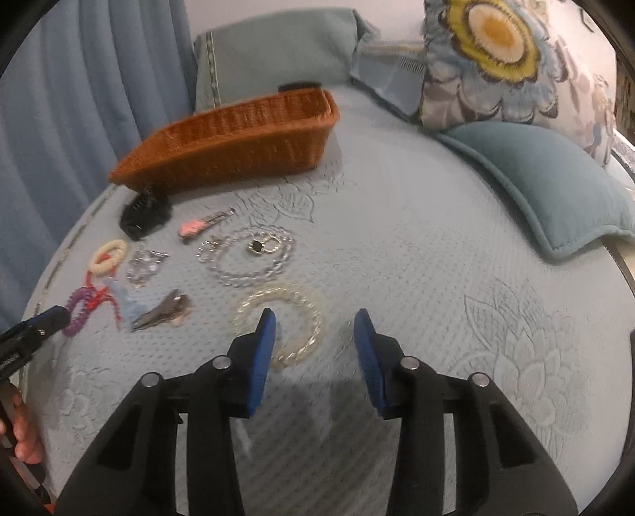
The camera is separated from the surface at <253, 257> by 17.1 cm.
Looking through the camera, the brown wicker basket @ <238, 139> is about 18.8 cm away.
Of the pink clip @ <194, 226> and the metal clip @ <160, 312>, the one farther from the camera is the pink clip.
Measured in 3D, the distance from the metal clip @ <160, 312> to the surface at <166, 92> is 110.0 cm.
In this photo, of the surface at <401, 153> and the surface at <166, 92>, the one closer to the camera is the surface at <401, 153>.
The distance separating the pink clip @ <194, 226> and the surface at <253, 257> is roughly 6.6 cm.
Looking through the camera, the surface at <425, 82> is about 29.1 cm away.
